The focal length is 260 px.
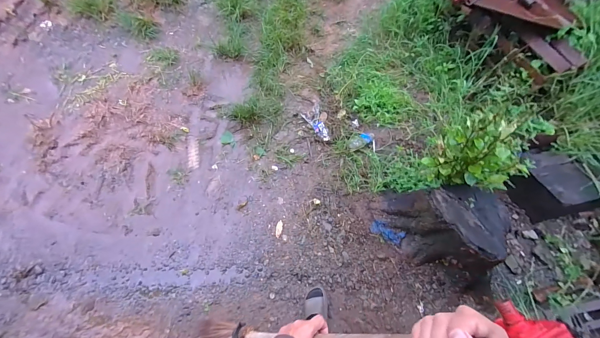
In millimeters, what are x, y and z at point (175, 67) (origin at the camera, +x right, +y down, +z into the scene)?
(-916, -749, 1951)

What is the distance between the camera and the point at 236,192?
1.526m

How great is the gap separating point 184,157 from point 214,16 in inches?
52.60

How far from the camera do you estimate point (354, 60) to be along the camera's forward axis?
2.015m

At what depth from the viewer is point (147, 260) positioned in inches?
53.90

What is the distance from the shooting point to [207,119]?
1.767 meters

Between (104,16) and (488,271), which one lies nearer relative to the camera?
(488,271)

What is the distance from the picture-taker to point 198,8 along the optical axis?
89.56 inches

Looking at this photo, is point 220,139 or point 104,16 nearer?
point 220,139

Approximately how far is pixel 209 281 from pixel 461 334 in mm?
1314

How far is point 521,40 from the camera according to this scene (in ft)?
6.309

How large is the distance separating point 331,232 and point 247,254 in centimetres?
45.6

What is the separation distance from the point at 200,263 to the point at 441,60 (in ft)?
7.114

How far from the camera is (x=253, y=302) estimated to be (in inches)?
50.02

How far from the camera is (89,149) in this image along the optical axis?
1639 mm

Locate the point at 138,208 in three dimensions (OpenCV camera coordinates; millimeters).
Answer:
(-909, 219, 1487)

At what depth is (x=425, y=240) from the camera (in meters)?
1.252

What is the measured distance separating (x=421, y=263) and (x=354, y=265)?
1.058 ft

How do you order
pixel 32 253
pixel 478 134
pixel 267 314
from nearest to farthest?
pixel 478 134
pixel 267 314
pixel 32 253

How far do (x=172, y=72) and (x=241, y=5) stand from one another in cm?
77.5

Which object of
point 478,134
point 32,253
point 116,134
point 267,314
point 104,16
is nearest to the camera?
point 478,134

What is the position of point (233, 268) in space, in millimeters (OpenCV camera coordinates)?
(-339, 505, 1347)

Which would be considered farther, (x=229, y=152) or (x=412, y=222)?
(x=229, y=152)
